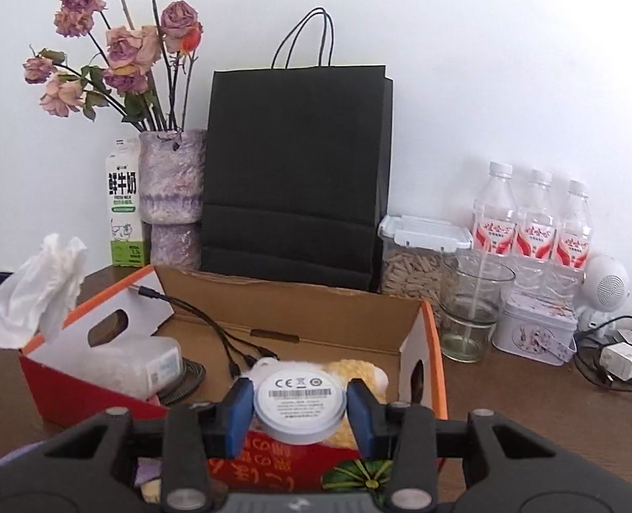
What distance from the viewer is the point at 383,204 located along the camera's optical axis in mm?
523

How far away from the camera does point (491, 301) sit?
0.389 metres

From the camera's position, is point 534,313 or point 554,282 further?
point 554,282

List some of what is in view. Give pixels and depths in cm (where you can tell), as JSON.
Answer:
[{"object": "glass", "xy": [474, 316]}, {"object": "black paper bag", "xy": [299, 172], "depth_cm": 49.5}, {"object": "yellow-white plush toy", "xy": [361, 373]}, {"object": "tin", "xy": [536, 337], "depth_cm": 41.7}, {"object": "orange-and-white cardboard box", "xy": [67, 394], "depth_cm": 23.1}, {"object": "seed jar", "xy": [417, 265], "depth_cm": 47.5}]

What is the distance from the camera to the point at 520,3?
0.427 meters

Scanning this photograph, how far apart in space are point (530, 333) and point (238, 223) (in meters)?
0.424

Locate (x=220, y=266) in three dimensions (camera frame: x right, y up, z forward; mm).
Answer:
(-144, -14, 565)

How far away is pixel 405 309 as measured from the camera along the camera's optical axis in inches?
15.93

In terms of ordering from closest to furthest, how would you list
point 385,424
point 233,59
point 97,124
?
point 385,424
point 233,59
point 97,124

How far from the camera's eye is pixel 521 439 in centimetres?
7.2

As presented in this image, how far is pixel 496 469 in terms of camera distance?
2.33 inches

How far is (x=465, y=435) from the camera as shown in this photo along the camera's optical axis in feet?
0.284

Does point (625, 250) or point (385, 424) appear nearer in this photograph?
point (385, 424)

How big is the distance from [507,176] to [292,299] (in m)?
0.336

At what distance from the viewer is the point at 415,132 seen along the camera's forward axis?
1.772ft

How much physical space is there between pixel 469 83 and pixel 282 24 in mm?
310

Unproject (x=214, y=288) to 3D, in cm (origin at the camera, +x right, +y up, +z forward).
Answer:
(-12.0, -3.7, 44.3)

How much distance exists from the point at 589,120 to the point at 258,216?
52.4 cm
